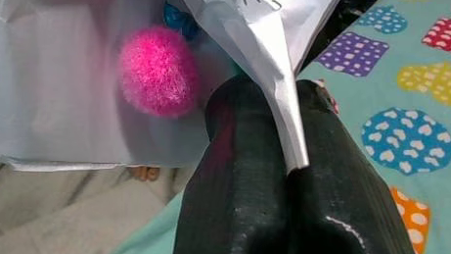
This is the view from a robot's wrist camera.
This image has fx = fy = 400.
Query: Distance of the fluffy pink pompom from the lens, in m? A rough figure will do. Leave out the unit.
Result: 0.10
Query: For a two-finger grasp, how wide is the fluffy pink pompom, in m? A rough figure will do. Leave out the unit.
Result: 0.02
